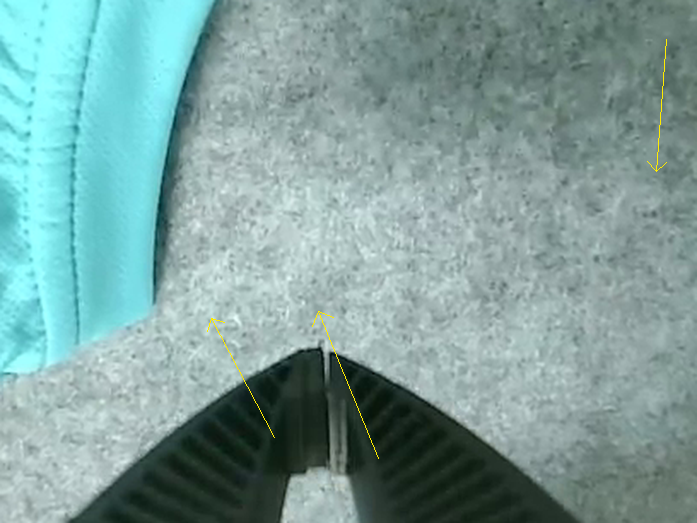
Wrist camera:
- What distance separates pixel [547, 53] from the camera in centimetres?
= 15.6
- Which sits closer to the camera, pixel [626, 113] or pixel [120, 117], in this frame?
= pixel [120, 117]
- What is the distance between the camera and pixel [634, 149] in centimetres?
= 16.4
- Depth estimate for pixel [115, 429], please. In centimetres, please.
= 19.6
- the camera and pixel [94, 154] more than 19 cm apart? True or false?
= False.
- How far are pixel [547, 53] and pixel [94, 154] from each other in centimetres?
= 9.1
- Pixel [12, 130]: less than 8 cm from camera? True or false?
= False.
